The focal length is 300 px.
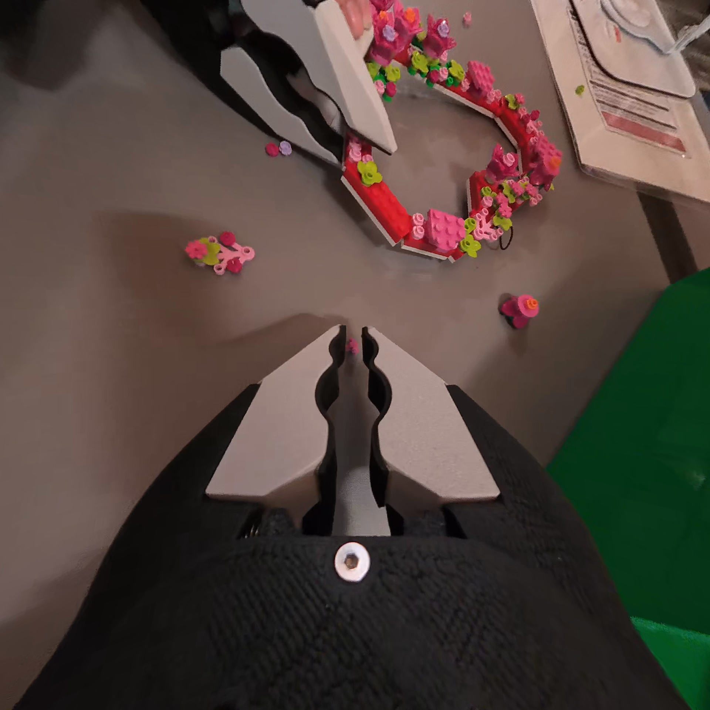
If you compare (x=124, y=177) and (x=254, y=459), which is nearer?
(x=254, y=459)

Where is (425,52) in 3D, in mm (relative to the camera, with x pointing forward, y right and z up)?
(204, 48, 207)

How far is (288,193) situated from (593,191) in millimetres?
270

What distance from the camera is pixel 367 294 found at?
0.181m

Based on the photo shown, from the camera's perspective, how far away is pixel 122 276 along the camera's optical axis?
0.147m

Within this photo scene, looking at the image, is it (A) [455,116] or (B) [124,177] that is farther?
(A) [455,116]

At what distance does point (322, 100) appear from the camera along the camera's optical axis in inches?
7.22

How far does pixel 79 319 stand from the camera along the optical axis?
0.137 metres

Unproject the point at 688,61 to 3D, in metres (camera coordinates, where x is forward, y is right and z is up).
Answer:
(2.273, 2.547, 2.242)

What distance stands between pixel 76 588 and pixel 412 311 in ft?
0.652

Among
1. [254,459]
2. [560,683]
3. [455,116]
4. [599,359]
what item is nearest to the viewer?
[560,683]

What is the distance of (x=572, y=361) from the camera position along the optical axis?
21.2cm

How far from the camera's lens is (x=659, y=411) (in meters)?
0.152

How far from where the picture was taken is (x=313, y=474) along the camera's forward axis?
0.069 metres

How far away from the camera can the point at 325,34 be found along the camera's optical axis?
0.429 feet

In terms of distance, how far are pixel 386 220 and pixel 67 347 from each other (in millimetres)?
166

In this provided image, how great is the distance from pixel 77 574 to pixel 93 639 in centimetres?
10.8

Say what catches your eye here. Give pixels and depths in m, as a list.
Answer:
- lime leaf [215, 250]: 0.155 m
- grey table [115, 345]: 0.139 m
- white booklet [634, 95]: 0.324 m
- loose magenta flower [519, 309]: 0.193 m
